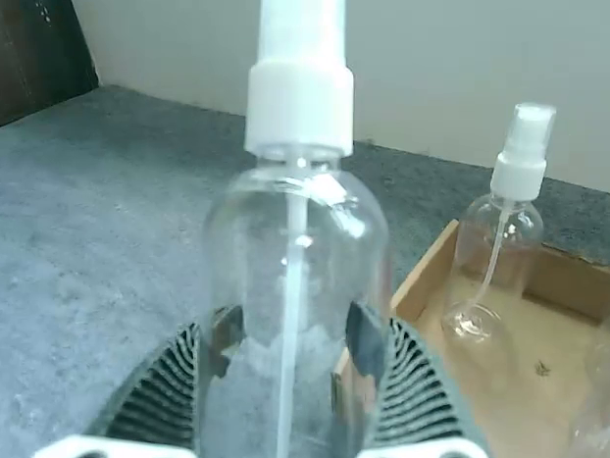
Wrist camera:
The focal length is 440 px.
The surface at 459,118 appears at a camera distance of 0.42m.
In camera coordinates, the surface at 1,98 has a depth of 0.61m.
The distance between the lens and the surface at 412,212 is 0.39m.
In this image, the depth of the surface at 164,111 is roughly 0.60m.
Of the surface at 592,148 and the surface at 221,344, the more remote from the camera is the surface at 592,148.
Relative to the camera, the surface at 227,271 sits at a depth of 0.12m.
